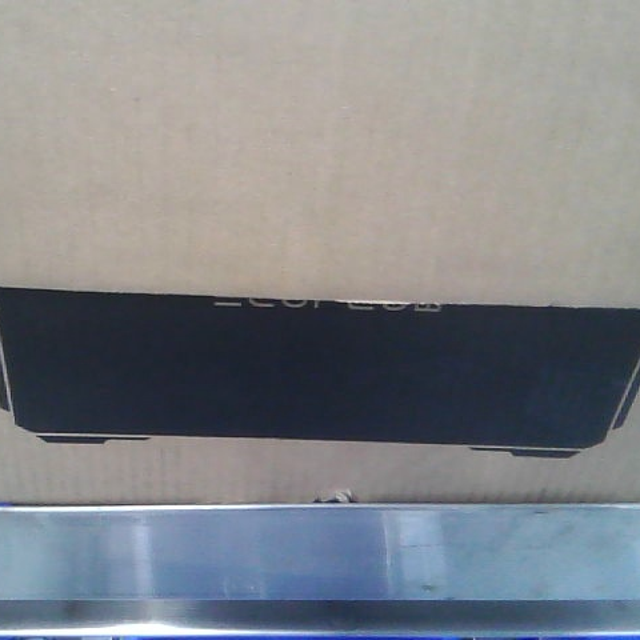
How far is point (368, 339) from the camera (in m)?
0.249
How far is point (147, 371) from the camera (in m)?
0.257
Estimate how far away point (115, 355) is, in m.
0.253
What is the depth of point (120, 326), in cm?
24.6
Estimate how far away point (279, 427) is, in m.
0.272
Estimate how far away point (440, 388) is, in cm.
26.2
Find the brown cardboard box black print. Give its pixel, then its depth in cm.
(135, 296), 24.0 cm
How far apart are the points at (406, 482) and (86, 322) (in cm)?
15.4
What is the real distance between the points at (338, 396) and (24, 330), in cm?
12.4
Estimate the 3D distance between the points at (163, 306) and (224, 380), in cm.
4.0
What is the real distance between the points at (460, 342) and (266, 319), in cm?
7.5
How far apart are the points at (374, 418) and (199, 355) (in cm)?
7.7
